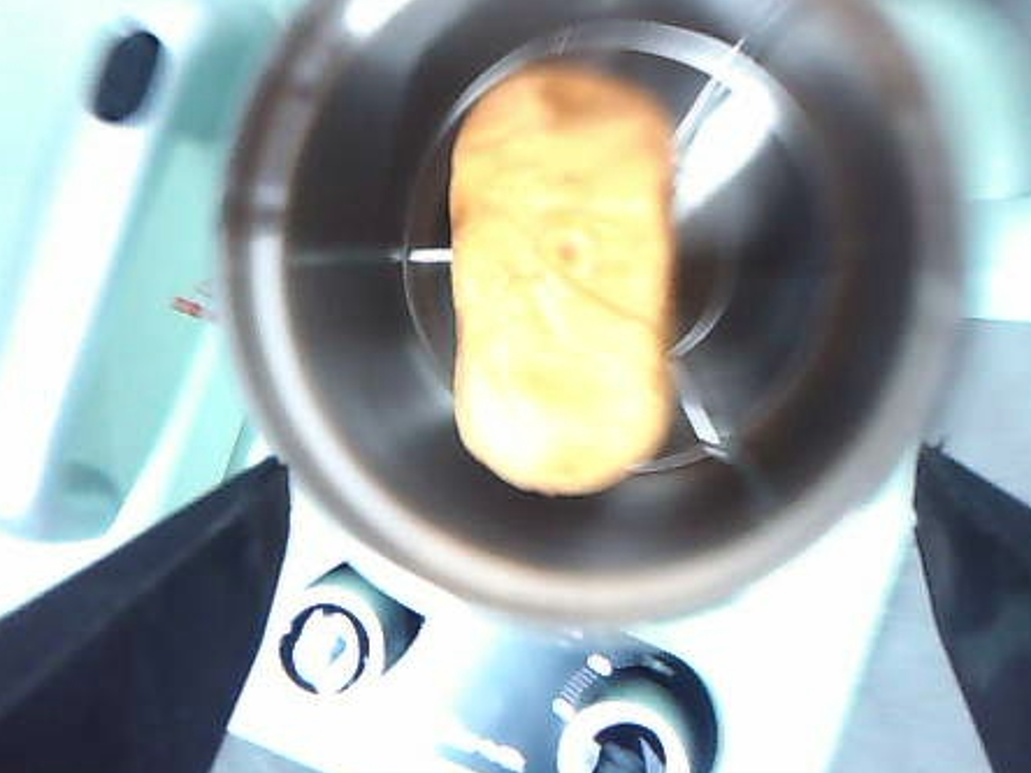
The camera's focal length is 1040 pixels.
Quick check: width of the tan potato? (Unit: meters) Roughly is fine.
0.05
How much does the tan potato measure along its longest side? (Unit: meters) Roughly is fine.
0.09
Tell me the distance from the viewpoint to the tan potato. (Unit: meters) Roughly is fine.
0.22
